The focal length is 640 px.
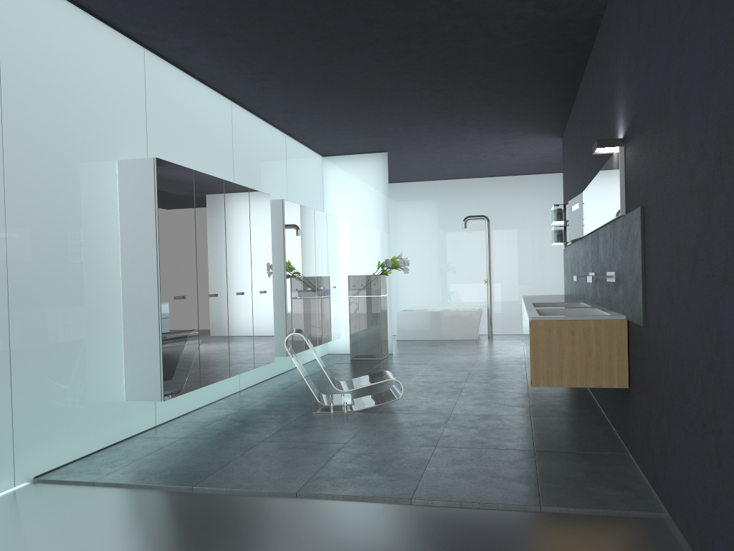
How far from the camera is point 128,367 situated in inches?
231

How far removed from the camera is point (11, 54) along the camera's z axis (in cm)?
463

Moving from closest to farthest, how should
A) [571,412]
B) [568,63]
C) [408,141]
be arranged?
1. [571,412]
2. [568,63]
3. [408,141]

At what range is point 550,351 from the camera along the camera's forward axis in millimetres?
5030

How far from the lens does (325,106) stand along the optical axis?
8.67m

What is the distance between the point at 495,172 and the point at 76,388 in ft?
37.2

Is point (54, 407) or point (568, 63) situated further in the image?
point (568, 63)

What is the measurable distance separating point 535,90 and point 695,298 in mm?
5777

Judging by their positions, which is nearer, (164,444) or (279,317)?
(164,444)

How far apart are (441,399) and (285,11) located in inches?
174

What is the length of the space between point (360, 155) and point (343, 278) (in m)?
2.33

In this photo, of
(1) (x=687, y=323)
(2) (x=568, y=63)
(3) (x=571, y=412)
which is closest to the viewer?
(1) (x=687, y=323)

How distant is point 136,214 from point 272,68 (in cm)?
241

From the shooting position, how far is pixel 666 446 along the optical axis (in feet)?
12.2

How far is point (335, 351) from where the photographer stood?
1215 cm

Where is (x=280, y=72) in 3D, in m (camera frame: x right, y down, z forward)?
(-0.98, -2.46, 7.22)

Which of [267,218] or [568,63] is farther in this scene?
[267,218]

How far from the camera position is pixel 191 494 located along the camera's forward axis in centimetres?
435

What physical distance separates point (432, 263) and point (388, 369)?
19.6 feet

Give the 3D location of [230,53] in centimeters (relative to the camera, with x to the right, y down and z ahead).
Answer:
(-141, -243, 656)

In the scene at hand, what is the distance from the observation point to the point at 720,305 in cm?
268

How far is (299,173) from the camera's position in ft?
35.5

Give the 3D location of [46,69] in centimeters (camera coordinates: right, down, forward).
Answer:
(-251, -172, 497)
